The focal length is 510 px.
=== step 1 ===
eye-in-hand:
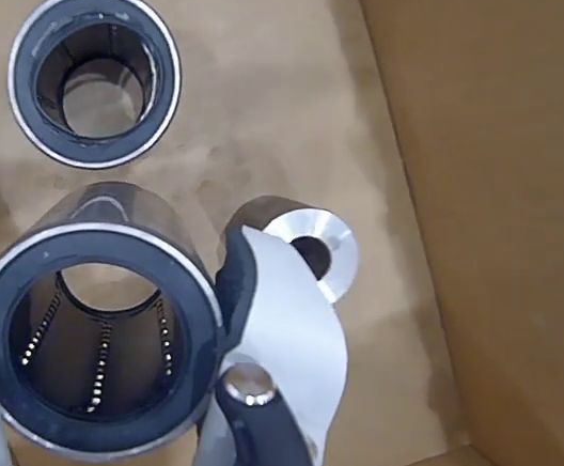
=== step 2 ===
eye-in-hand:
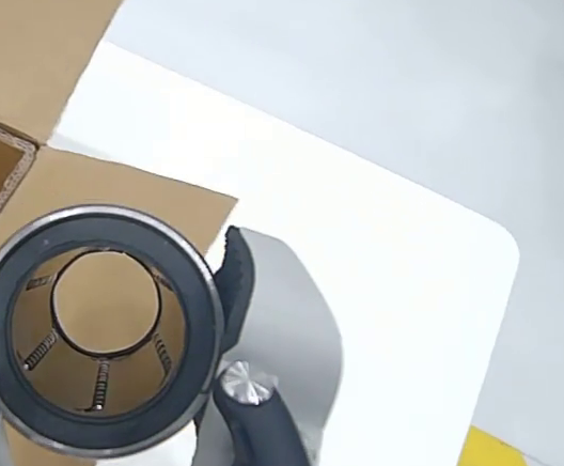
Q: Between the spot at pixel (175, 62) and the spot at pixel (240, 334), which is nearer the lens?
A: The spot at pixel (240, 334)
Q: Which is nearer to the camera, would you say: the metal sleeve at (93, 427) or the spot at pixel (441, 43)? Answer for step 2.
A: The metal sleeve at (93, 427)
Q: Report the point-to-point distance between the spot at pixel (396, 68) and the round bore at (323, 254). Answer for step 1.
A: 3.2 inches
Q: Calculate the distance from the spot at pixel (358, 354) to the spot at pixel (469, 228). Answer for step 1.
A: 3.1 inches
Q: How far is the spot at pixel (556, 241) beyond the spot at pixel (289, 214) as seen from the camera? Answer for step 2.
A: 34.1 inches
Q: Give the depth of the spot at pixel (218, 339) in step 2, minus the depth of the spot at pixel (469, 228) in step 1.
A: -5.0 inches
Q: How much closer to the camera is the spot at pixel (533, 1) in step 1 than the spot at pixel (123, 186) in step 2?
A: 4.1 inches
